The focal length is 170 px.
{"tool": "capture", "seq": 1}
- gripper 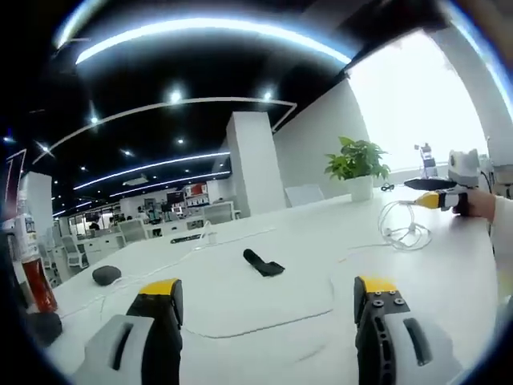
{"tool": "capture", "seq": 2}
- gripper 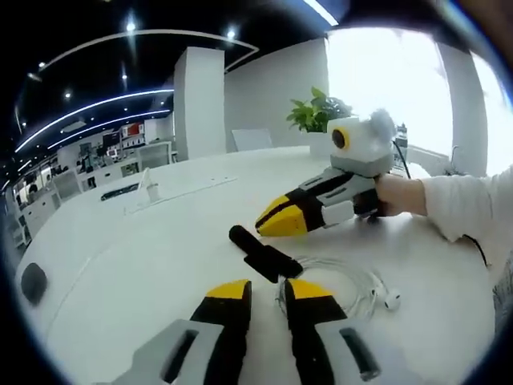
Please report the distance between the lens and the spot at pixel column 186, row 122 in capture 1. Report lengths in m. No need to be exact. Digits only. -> 3.0
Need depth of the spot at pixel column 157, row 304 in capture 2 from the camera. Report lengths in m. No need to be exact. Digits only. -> 0.1
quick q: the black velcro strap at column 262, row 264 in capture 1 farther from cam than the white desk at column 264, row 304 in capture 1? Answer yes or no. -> Yes
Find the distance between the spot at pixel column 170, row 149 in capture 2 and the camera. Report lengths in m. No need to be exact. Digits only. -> 1.7
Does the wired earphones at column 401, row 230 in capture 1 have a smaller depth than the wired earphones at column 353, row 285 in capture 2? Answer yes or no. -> No
